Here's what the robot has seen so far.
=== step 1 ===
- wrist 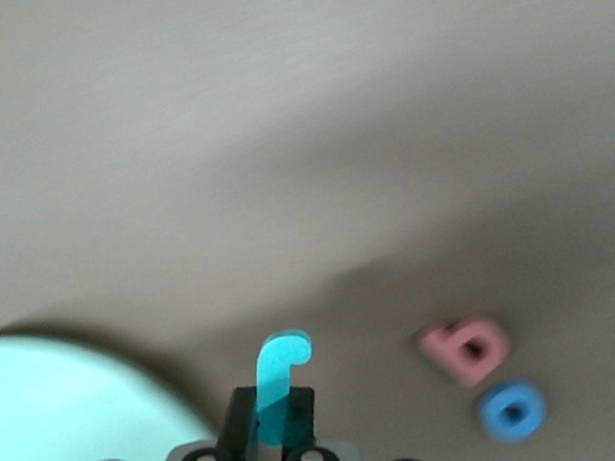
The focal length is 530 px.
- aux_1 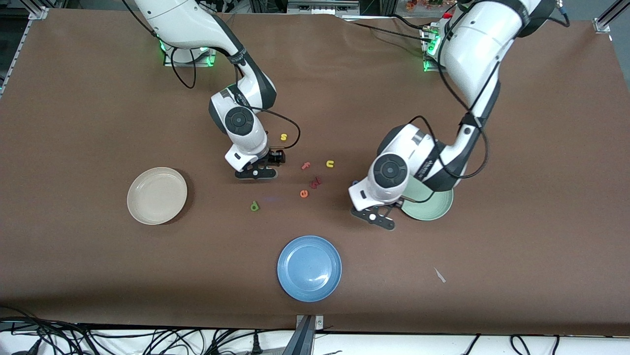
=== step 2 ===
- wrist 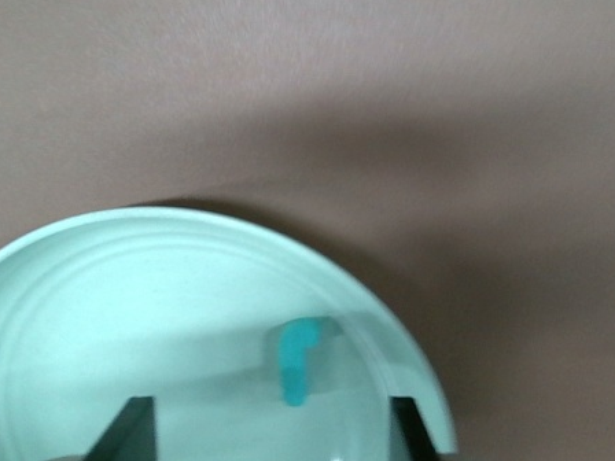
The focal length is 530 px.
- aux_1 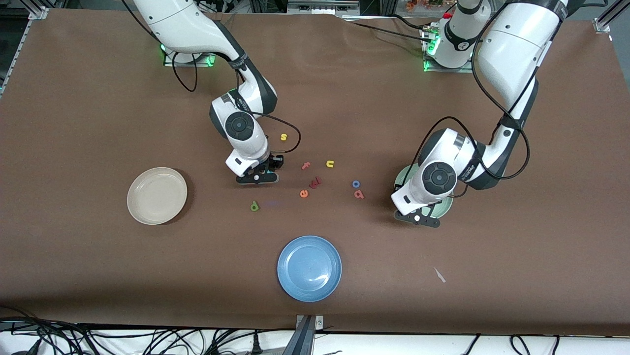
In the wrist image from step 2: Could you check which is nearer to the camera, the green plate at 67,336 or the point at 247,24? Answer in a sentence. The point at 247,24 is nearer the lens.
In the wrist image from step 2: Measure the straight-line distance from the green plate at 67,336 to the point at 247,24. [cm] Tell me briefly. Somewhere around 13.5 centimeters.
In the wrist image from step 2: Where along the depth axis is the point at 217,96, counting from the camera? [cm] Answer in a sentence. I'd estimate 18.2 centimeters.
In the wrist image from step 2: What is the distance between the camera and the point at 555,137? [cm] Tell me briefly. Around 17.8 centimeters.
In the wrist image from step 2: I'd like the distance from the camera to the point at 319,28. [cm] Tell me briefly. 17.4 centimeters or so.
